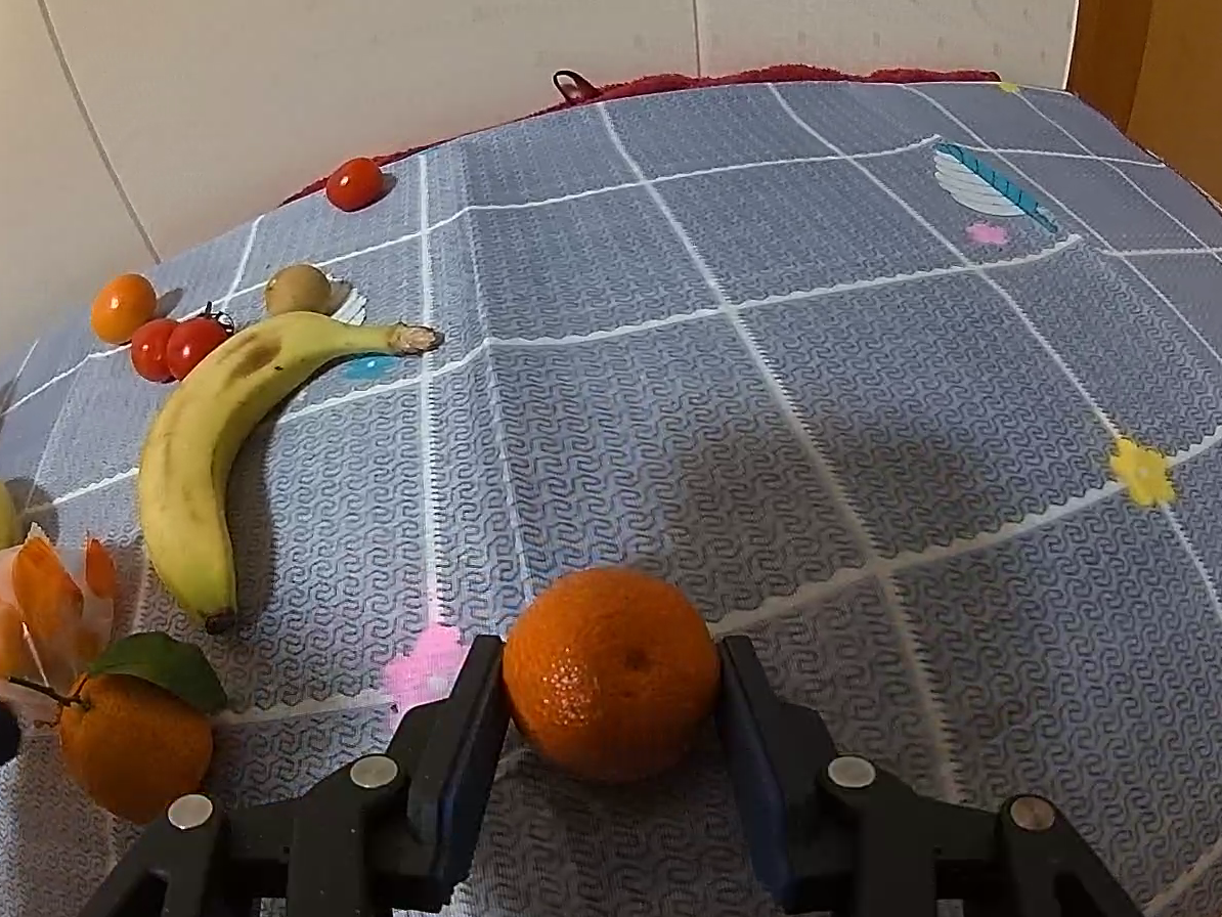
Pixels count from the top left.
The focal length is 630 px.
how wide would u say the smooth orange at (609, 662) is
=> 37 mm
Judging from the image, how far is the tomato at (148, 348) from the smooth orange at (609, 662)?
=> 245 mm
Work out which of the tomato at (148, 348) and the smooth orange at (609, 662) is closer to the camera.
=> The smooth orange
